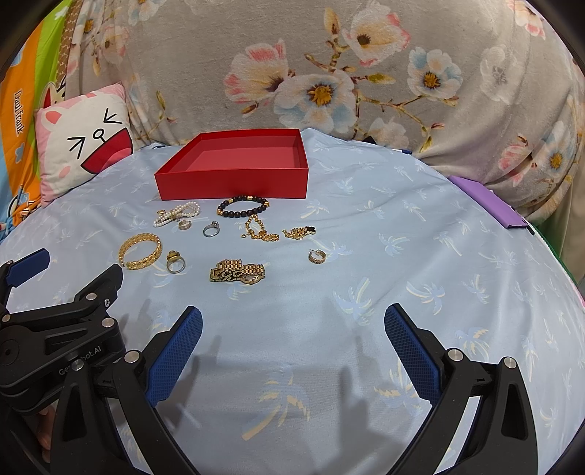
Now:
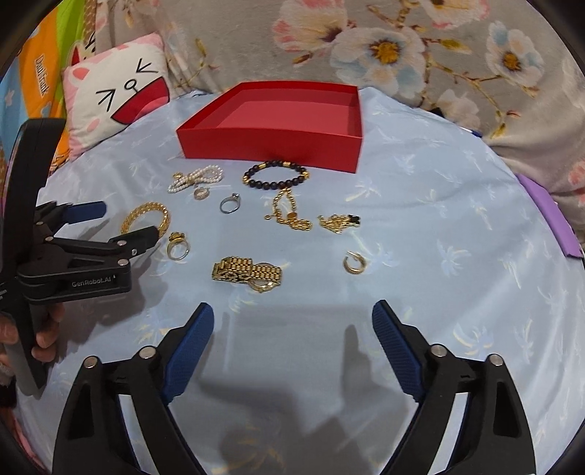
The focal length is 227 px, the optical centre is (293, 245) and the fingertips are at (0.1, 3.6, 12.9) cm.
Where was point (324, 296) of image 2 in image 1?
[298, 280]
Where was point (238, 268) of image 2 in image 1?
[232, 267]
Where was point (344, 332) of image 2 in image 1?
[321, 302]
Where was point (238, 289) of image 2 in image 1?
[233, 285]
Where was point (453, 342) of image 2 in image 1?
[408, 295]
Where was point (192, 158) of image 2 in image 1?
[168, 199]
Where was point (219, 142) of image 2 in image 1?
[191, 184]
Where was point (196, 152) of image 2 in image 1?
[171, 194]
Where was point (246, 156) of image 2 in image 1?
[215, 194]
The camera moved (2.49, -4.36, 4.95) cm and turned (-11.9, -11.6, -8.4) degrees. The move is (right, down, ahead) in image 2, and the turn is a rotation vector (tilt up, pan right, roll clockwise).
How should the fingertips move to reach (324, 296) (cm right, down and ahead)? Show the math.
Same point in image 1: (298, 280)
Lens distortion: small
With the camera's turn undone = (298, 280) rotated by (11.9, 11.6, 8.4) degrees = (343, 237)
Parallax in y = 237 - 296 = -59 px
Pixels from centre = 237 - 245 = -8 px
Depth = (focal length × move down - pixels from centre × move ahead) / parallax = (227 × (-4.36) - (-8) × 4.95) / (-59) = (-989.72 - (-39.6)) / (-59) = -950.12 / (-59) = 16.1 cm
Right of the camera = (x - centre x) × depth / focal length = (324 - 293) × 16.1 / 227 = 2.2 cm
Down from the camera = (y - centre y) × depth / focal length = (296 - 245) × 16.1 / 227 = 3.6 cm
From the fingertips = (right, down, depth) - fingertips = (2.2, 3.6, 16.1) - (0.1, 3.6, 12.9) = (2.1, 0.0, 3.2) cm
If I closed now, would that point be between the fingertips? no
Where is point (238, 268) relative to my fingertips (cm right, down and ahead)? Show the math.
Same point in image 1: (232, 267)
Lens distortion: small
With the camera's turn undone = (232, 267) rotated by (11.9, 11.6, 8.4) degrees = (280, 214)
Parallax in y = 214 - 268 = -54 px
Pixels from centre = 214 - 245 = -31 px
Depth = (focal length × move down - pixels from centre × move ahead) / parallax = (227 × (-4.36) - (-31) × 4.95) / (-54) = (-989.72 - (-153.45)) / (-54) = -836.27 / (-54) = 15.5 cm
Right of the camera = (x - centre x) × depth / focal length = (238 - 293) × 15.5 / 227 = -3.8 cm
Down from the camera = (y - centre y) × depth / focal length = (268 - 245) × 15.5 / 227 = 1.6 cm
From the fingertips = (right, down, depth) - fingertips = (-3.8, 1.6, 15.5) - (0.1, 3.6, 12.9) = (-3.9, -2.0, 2.6) cm
If I closed now, would that point be between the fingertips? no
